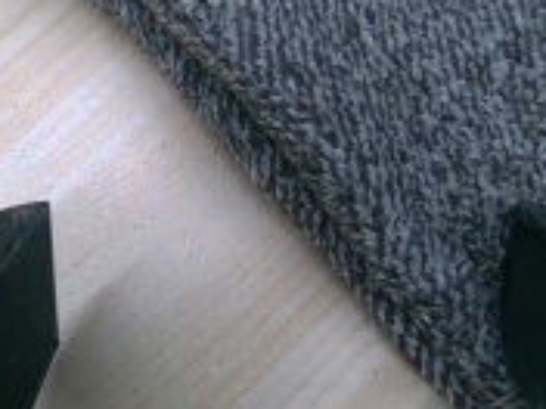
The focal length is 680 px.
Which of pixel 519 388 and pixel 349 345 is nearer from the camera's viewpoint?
pixel 519 388

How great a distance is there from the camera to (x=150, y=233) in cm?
11.7

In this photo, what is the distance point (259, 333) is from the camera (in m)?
0.111

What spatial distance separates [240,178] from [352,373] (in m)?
0.039

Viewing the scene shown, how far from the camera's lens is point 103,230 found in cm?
11.6

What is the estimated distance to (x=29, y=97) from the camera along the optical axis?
12.6 centimetres

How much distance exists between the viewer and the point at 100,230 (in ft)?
0.382

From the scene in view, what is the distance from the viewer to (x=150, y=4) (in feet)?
0.336

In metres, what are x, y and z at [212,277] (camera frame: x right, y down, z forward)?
(-0.011, 0.012, 0.114)

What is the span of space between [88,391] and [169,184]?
0.126 feet

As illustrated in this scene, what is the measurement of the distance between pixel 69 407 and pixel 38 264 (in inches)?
1.23

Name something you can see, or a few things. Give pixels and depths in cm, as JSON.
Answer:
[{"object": "folded grey towel", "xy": [522, 41], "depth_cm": 10.3}]

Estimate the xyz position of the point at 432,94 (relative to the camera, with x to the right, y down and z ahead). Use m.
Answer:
(0.023, -0.016, 0.100)

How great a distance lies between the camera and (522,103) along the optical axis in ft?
0.331

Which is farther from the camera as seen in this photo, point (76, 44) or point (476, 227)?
point (76, 44)

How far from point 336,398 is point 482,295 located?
29mm

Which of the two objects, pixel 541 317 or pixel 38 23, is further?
pixel 38 23

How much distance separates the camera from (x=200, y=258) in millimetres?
116
